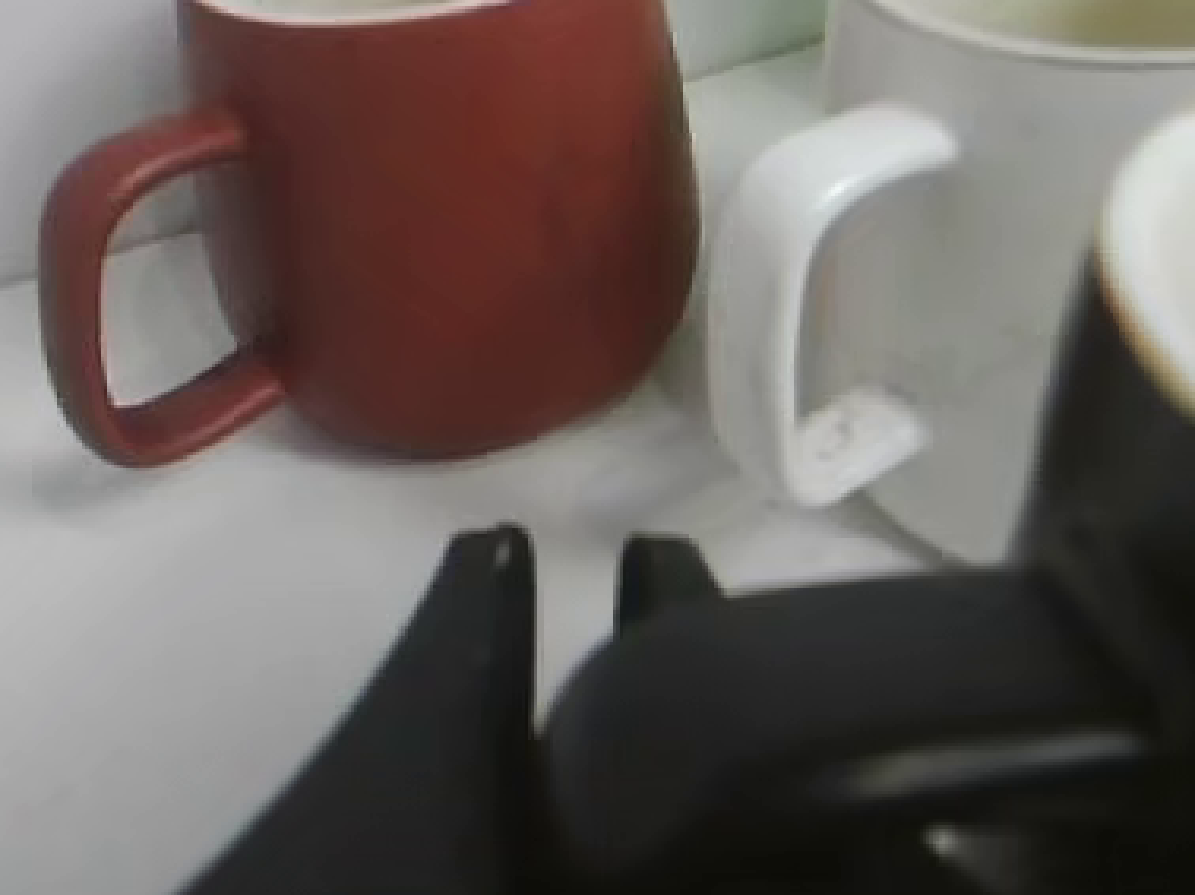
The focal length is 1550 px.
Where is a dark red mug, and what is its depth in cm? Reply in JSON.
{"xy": [434, 118], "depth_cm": 23.4}
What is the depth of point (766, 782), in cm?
6.5
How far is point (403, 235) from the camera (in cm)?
24.3
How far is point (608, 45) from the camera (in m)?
0.24
